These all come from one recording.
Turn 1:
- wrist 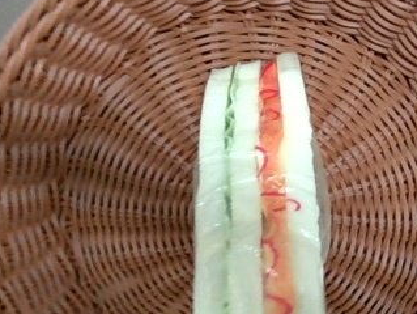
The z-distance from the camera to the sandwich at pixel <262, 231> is 18.9cm.
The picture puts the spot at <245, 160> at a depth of 20.7cm.
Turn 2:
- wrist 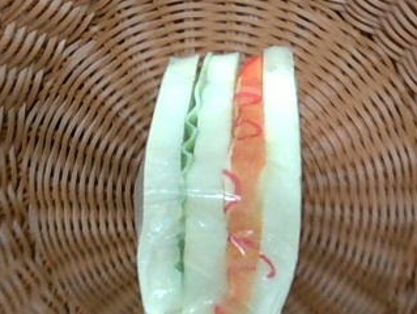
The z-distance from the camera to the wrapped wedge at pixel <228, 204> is 14.4cm.
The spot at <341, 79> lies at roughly 25.2cm from the camera.
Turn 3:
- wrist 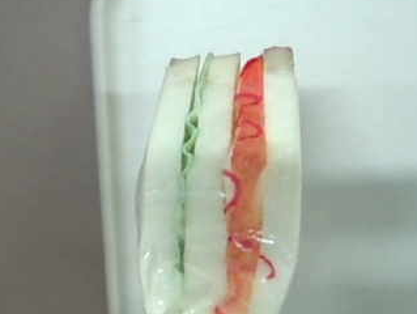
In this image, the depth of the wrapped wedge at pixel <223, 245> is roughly 13.6cm.
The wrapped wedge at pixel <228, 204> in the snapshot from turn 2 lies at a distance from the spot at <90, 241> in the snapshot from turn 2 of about 15.3cm.
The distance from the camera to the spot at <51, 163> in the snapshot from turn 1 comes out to 28.7cm.
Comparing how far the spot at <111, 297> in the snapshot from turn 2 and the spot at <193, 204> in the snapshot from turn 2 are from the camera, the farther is the spot at <111, 297> in the snapshot from turn 2.
